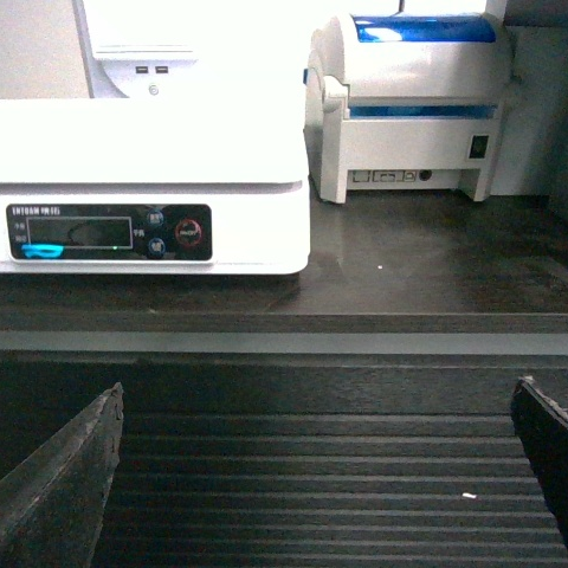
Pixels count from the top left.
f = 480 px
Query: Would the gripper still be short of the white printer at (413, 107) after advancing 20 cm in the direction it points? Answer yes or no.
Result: Yes
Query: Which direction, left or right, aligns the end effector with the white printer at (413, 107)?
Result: Right
